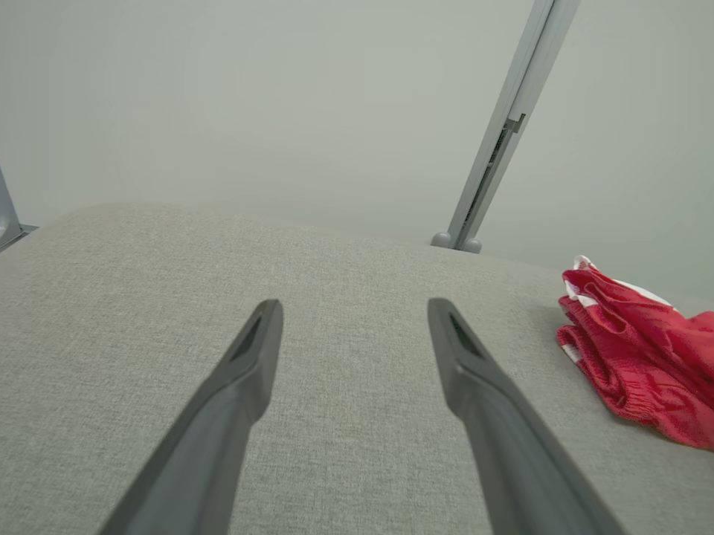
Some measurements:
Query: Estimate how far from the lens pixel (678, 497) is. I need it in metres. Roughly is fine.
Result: The camera is 0.22 metres from pixel (678, 497).
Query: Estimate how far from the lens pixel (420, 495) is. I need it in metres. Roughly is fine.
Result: The camera is 0.19 metres from pixel (420, 495).
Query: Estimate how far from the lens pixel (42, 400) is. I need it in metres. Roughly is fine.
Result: The camera is 0.20 metres from pixel (42, 400).
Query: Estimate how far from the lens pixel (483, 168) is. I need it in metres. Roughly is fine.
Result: The camera is 0.74 metres from pixel (483, 168).
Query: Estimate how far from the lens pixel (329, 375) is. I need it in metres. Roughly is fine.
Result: The camera is 0.25 metres from pixel (329, 375).
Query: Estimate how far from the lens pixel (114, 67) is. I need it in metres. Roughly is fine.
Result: The camera is 0.65 metres from pixel (114, 67).
